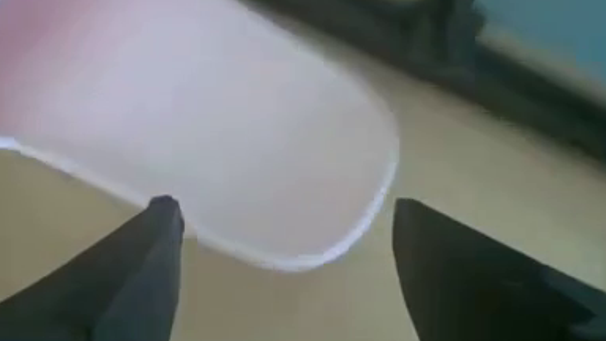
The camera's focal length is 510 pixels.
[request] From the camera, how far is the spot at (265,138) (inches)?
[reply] ~7.2 in
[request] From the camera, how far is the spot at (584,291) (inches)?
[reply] ~2.8 in
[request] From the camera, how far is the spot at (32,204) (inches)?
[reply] ~7.6 in
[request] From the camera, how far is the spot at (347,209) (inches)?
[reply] ~7.7 in
